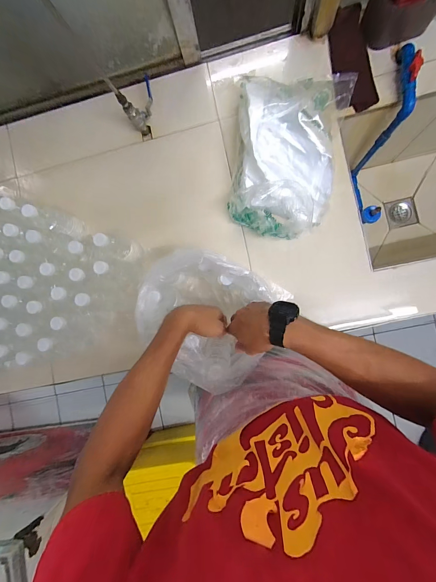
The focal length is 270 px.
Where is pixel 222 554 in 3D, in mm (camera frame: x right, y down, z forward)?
(4, 206, 210)

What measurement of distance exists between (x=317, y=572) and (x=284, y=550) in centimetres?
2.8

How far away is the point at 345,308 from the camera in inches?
30.75

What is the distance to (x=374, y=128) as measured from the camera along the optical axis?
0.842 meters

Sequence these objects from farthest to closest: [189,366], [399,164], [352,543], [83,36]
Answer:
[399,164] → [83,36] → [189,366] → [352,543]

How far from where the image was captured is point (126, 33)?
63.9 centimetres

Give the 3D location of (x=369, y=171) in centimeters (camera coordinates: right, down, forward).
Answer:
(57.4, -45.2, 101.7)

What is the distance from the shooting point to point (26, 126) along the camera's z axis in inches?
32.58

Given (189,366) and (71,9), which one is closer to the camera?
(189,366)

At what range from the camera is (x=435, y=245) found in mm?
1060

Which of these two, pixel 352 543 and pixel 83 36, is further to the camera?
pixel 83 36

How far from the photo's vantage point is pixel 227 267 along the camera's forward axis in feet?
1.618

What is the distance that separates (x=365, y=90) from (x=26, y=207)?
0.855m

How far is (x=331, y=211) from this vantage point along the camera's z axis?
685mm

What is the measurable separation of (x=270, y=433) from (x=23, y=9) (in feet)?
3.181

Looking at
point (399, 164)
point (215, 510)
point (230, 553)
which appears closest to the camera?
point (230, 553)

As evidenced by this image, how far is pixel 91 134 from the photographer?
0.980 m

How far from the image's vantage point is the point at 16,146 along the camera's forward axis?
0.826 meters

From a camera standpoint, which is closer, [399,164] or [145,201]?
[145,201]

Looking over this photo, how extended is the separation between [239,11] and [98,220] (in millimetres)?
2138

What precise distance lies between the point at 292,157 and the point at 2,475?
5.052ft

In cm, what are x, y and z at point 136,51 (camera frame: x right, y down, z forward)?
(-20.9, -61.0, 68.5)

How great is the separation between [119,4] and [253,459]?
0.895m
